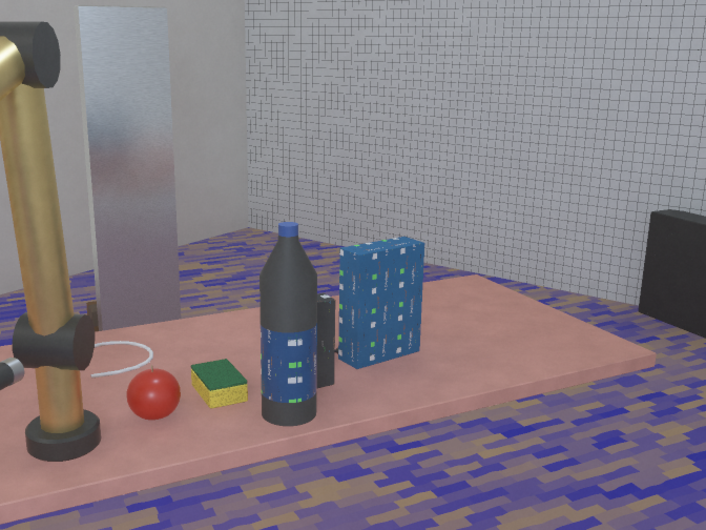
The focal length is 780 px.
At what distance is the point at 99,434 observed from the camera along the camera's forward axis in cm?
113.1

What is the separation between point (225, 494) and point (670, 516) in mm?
1248

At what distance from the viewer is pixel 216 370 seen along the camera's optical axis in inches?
51.41

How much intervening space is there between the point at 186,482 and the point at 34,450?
1262 millimetres

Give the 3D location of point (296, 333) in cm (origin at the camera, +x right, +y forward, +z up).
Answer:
(-8.5, 116.5, -10.3)

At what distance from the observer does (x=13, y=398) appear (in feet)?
4.175

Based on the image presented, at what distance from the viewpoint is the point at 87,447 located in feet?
3.619

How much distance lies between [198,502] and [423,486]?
657 mm

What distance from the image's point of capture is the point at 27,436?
3.574ft

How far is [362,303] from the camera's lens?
1.387 m

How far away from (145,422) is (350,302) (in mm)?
414

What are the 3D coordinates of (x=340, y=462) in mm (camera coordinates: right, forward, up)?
(-38, 2422, -612)

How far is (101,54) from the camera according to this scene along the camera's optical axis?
7.582ft

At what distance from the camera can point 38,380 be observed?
1.079 metres

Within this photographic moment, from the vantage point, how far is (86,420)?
113.4cm

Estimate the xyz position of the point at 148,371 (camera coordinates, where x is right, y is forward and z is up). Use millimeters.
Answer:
(-319, 1203, -166)
